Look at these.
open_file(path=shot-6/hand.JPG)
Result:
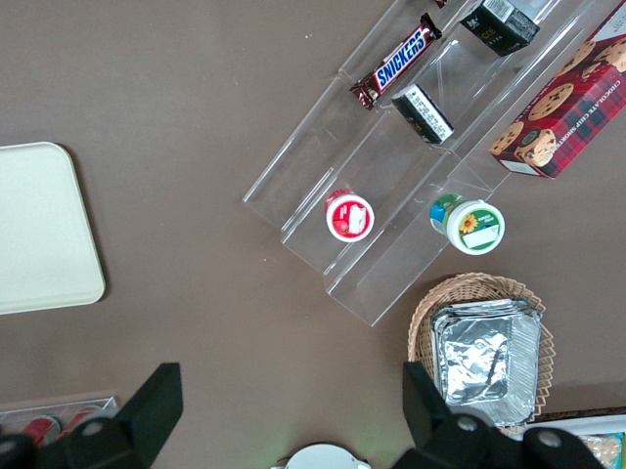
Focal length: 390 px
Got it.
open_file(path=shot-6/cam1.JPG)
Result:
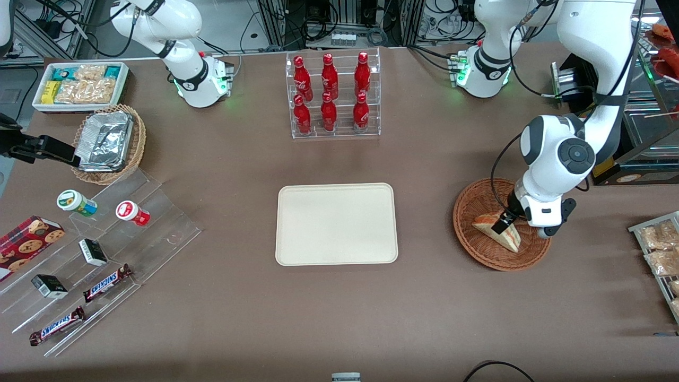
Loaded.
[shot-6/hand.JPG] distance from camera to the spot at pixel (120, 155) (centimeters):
56.0
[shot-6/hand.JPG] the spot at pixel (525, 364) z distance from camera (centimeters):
60.7
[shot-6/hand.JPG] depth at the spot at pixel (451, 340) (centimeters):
59.0
